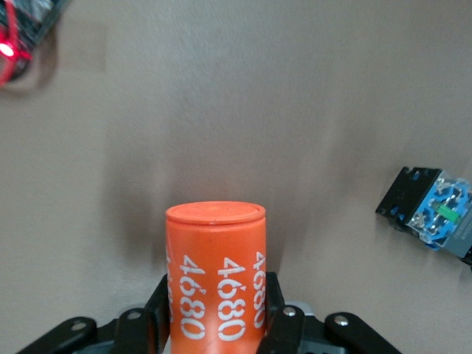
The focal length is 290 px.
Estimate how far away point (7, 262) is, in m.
0.148
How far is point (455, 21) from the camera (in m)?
0.162
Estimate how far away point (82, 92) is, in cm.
14.3
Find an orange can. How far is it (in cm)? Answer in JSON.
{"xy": [215, 239], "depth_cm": 11.6}
